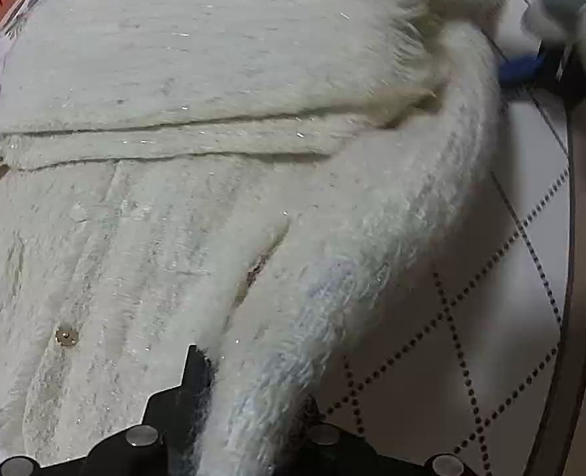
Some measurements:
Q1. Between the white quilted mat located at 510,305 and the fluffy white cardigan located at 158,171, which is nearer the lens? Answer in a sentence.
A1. In the depth comparison of the fluffy white cardigan located at 158,171 and the white quilted mat located at 510,305, the closer one is the white quilted mat.

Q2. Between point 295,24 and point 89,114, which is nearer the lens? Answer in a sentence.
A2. In the depth comparison of point 89,114 and point 295,24, the closer one is point 295,24.

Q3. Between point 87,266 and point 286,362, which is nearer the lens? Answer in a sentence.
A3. In the depth comparison of point 286,362 and point 87,266, the closer one is point 286,362.

